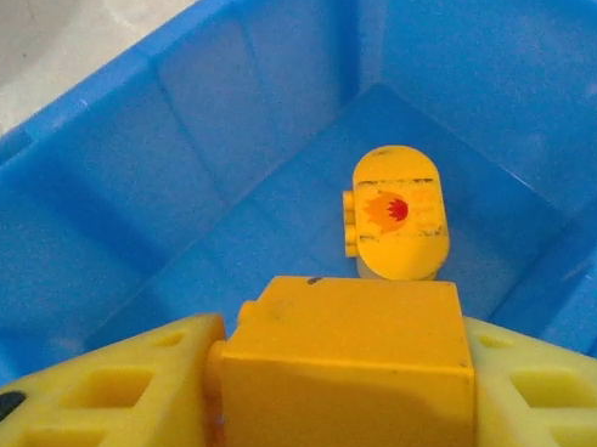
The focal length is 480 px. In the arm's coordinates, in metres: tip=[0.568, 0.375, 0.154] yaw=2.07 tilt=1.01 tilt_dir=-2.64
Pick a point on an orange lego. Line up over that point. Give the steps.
Orange lego: at (343, 356)
Spot straight below the gripper: (332, 343)
Gap right in the image ≈ 0.001 m
Gap up in the image ≈ -0.006 m
Image right, in the arm's axes = (cos(yaw), sin(yaw)) = (cos(2.07), sin(2.07)) = (-0.479, 0.878)
Image up, in the arm's axes = (-sin(yaw), cos(yaw)) = (-0.878, -0.479)
Move = gap right × image right + gap up × image up = 0.001 × (-0.479, 0.878) + (-0.006) × (-0.878, -0.479) = (0.005, 0.004) m
Goal = tip + move = (0.568, 0.375) + (0.005, 0.004) = (0.573, 0.379) m
Length of the move = √(0.005² + 0.004²) = 0.006 m
Lined up already (within 0.02 m)? 0.006 < 0.02, so yes
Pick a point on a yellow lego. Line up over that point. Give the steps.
Yellow lego: at (398, 216)
Spot straight below the gripper: (332, 343)
Gap right in the image ≈ 0.027 m
Gap up in the image ≈ 0.068 m
Image right, in the arm's axes = (cos(yaw), sin(yaw)) = (cos(2.07), sin(2.07)) = (-0.479, 0.878)
Image up, in the arm's axes = (-sin(yaw), cos(yaw)) = (-0.878, -0.479)
Move = gap right × image right + gap up × image up = 0.027 × (-0.479, 0.878) + 0.068 × (-0.878, -0.479) = (-0.073, -0.009) m
Goal = tip + move = (0.568, 0.375) + (-0.073, -0.009) = (0.495, 0.366) m
Length of the move = √((-0.073)² + (-0.009)²) = 0.074 m
Lined up already (within 0.02 m)? 0.074 ≥ 0.02, so no
